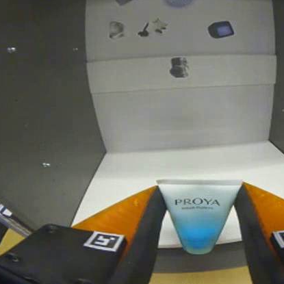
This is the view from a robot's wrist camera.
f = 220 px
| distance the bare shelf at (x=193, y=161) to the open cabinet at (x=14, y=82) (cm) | 34.8 |
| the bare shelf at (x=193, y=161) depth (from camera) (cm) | 43.3 |
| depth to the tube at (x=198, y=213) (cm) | 15.4 |
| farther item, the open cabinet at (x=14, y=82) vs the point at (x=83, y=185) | point at (x=83, y=185) |
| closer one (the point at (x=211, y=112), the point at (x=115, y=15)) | point at (x=115, y=15) |
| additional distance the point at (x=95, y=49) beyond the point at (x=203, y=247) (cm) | 23.4 |
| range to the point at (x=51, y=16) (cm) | 25.5 |
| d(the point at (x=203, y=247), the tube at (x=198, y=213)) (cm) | 5.1 |
